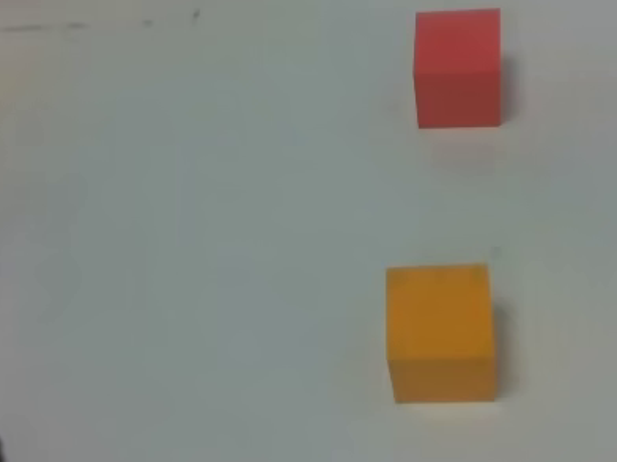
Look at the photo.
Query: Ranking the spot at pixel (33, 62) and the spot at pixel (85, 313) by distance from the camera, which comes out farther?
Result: spot at pixel (33, 62)
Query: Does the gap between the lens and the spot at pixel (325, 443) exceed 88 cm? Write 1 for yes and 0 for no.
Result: 0
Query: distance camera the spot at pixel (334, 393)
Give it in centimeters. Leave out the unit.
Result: 39.1
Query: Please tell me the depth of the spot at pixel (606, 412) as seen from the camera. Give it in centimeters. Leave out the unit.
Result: 37.3
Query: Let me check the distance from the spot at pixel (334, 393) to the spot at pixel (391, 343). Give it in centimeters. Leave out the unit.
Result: 4.3
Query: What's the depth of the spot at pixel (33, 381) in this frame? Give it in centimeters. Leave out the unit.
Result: 41.1
